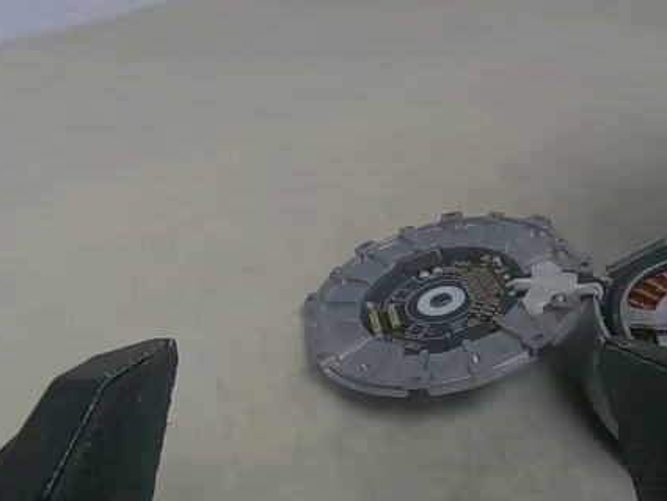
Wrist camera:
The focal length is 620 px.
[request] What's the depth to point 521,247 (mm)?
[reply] It's roughly 209mm from the lens.
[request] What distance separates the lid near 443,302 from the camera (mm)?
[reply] That's 197mm.
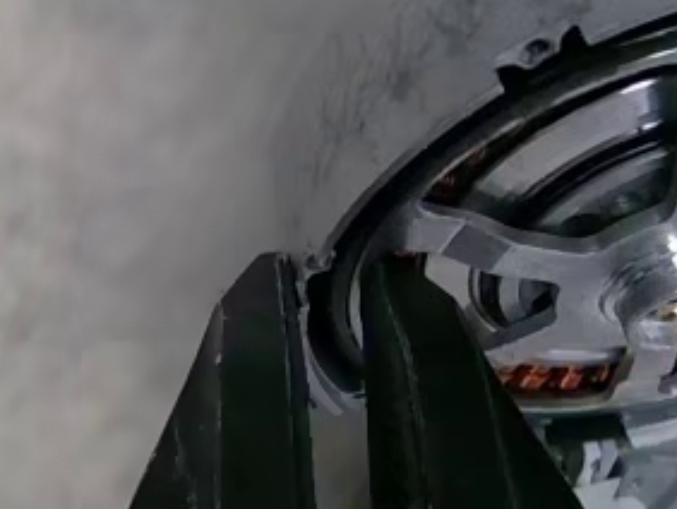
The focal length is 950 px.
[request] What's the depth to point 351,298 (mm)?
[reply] It's roughly 99mm from the lens.
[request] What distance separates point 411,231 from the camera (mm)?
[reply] That's 93mm.
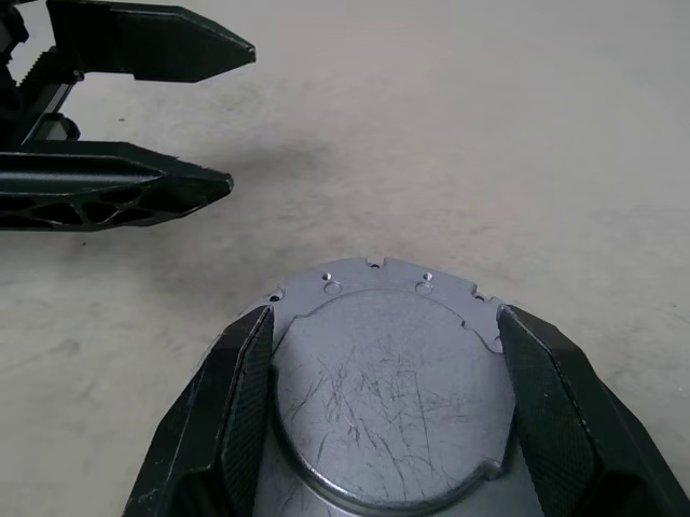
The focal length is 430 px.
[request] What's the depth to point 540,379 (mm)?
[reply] It's roughly 80mm from the lens.
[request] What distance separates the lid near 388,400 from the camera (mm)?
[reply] That's 93mm.
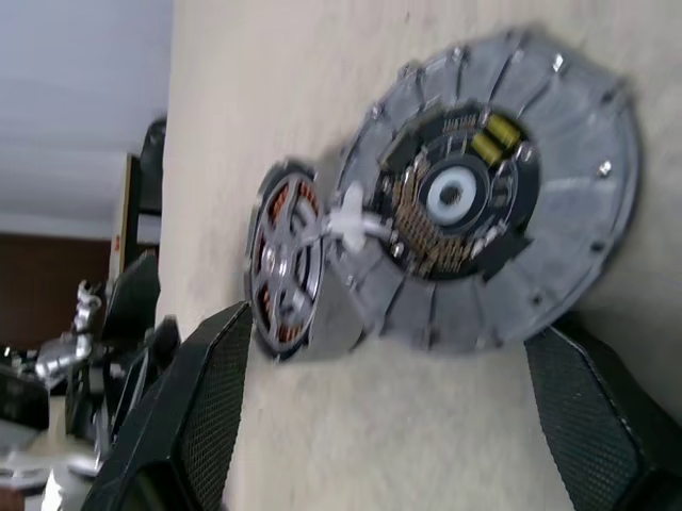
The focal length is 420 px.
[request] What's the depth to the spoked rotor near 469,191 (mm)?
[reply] It's roughly 101mm from the lens.
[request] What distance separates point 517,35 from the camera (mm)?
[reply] That's 95mm.
